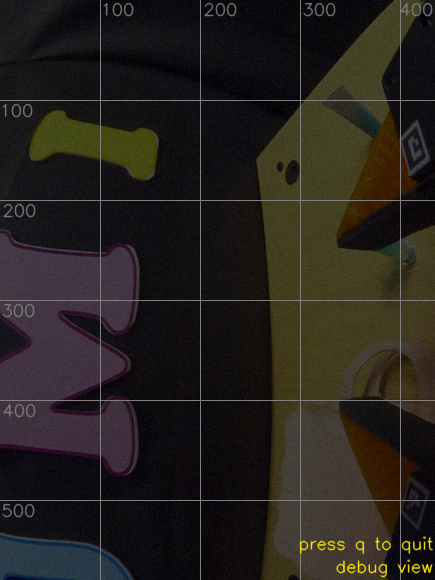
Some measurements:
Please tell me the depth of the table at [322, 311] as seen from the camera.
18.2 inches
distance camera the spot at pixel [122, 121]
21.6 inches
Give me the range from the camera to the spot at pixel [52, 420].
13.1 inches
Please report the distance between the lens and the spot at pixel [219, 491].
17.6 inches
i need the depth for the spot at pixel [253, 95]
29.0 inches
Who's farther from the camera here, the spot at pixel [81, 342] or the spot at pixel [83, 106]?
the spot at pixel [83, 106]
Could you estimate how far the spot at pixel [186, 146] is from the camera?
23.8 inches
